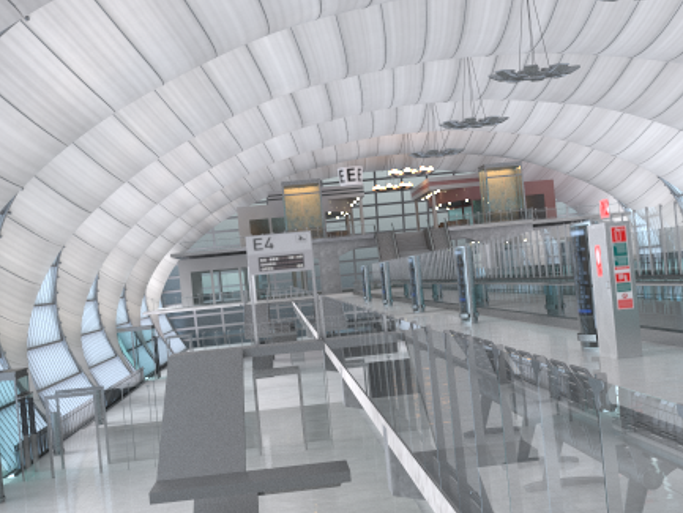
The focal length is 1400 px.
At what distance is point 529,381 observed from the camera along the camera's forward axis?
209 inches

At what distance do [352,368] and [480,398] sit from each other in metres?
12.9

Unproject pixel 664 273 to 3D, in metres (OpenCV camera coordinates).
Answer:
(6.03, 0.33, 25.72)

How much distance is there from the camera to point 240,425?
28.7m

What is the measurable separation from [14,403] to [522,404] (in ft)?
162

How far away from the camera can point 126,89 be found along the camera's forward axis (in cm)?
4880

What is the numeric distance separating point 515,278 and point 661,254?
48.7 feet

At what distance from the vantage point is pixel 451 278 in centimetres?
5794

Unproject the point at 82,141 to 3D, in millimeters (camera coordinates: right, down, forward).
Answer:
(-11485, -5145, 63452)

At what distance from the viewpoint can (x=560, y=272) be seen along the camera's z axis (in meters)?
35.2

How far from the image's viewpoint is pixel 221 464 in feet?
89.3

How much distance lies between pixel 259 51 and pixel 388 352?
52.2 m

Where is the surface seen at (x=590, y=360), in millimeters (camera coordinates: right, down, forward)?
(3331, 1392, 18510)

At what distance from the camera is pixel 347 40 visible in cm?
6449

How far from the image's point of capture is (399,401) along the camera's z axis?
11.7 meters

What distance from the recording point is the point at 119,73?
47.4 metres

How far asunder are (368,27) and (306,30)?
2918 millimetres

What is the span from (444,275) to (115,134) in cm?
1636
